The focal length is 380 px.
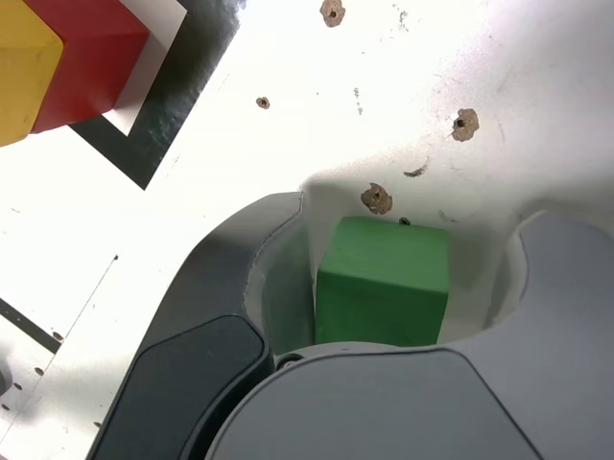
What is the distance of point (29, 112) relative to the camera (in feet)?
0.378

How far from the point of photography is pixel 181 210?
17.5 cm

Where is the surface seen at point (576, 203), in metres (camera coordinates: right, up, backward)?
(0.090, 0.009, -0.123)

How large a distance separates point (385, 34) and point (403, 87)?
0.017 m

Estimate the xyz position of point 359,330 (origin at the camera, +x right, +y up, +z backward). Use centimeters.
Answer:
(1.8, -3.2, -12.0)

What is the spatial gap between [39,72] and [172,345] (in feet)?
0.299

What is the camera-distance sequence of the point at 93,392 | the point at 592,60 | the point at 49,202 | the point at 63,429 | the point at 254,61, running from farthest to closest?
the point at 63,429 > the point at 93,392 > the point at 49,202 > the point at 254,61 > the point at 592,60

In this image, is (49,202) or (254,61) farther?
(49,202)

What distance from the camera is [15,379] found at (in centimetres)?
32.0

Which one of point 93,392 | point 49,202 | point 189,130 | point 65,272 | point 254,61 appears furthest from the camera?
point 93,392

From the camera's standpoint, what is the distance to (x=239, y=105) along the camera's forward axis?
0.142 metres

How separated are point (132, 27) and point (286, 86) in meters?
0.059

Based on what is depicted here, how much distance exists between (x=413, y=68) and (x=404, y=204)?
48 millimetres

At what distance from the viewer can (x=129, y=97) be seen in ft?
0.505

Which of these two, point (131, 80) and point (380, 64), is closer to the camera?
point (380, 64)

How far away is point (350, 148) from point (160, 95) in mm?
79

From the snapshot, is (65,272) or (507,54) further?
(65,272)

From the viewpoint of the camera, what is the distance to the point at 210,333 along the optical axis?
71 mm

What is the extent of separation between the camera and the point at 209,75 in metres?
0.139

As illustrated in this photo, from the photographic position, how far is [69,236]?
20.8cm

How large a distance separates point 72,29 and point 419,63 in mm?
106

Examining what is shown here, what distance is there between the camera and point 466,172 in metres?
0.129

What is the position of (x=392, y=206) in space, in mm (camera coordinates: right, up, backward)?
(34, 9, -143)
